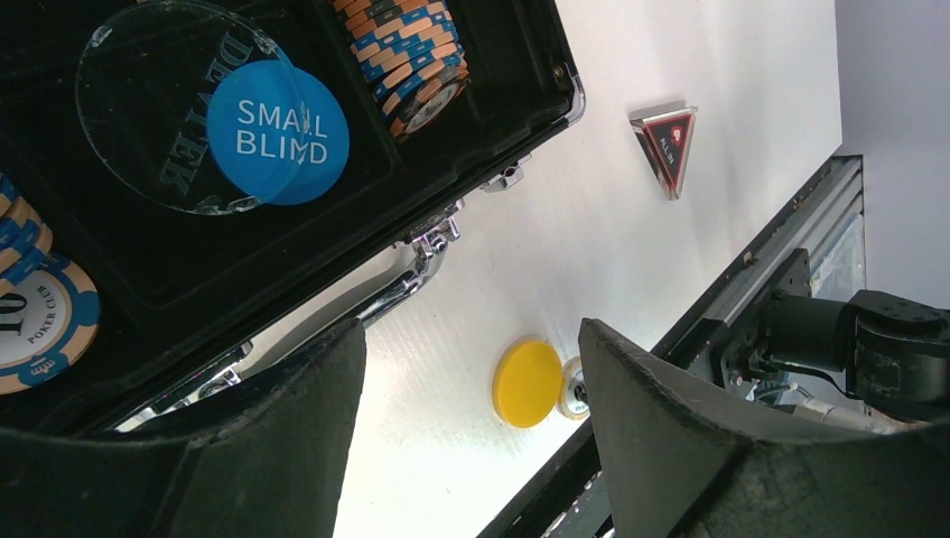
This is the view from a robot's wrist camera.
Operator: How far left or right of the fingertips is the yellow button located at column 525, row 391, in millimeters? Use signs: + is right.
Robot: 29
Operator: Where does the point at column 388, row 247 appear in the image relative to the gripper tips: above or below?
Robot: above
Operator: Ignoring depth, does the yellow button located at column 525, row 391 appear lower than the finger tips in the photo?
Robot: yes
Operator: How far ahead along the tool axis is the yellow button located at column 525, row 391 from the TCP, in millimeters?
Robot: 39
